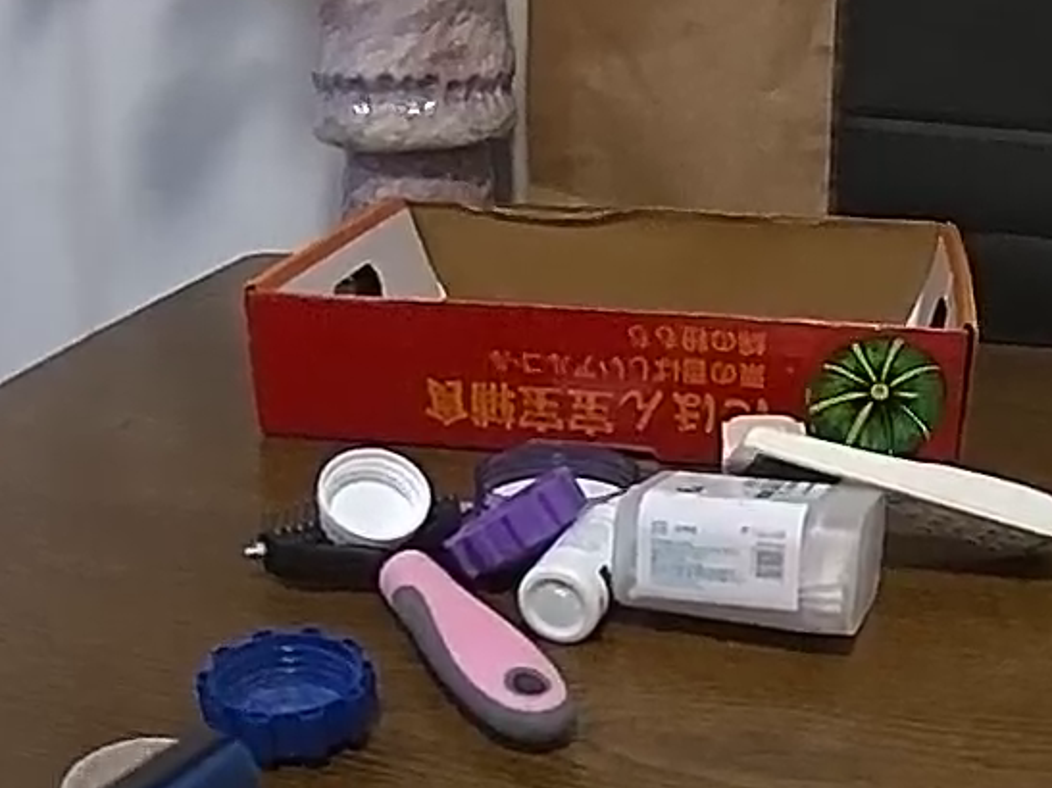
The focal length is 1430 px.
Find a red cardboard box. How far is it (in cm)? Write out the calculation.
Location: (422, 327)
Opposite edges: (249, 322), (974, 347)
Span in the image = sqrt((974 - 249)**2 + (347 - 322)**2) = 725 px
True span ~ 32.3 cm
Depth = focal length * true span / span in the image = 1430 * 32.3 / 725 = 63.7 cm
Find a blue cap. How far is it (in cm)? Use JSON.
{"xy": [283, 690], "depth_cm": 40.9}
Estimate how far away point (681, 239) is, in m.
0.822
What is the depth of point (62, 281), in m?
1.073
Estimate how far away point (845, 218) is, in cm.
80.9
